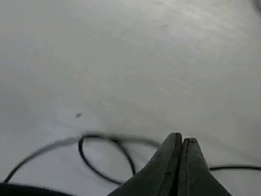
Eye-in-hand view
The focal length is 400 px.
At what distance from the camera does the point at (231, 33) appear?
22.9 centimetres
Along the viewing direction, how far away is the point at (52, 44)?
27.5 centimetres
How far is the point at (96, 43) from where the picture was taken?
26.2 centimetres
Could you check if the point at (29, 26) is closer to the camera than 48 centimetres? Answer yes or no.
yes
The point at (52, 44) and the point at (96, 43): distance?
3.2 centimetres
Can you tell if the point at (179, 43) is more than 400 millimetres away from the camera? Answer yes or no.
no
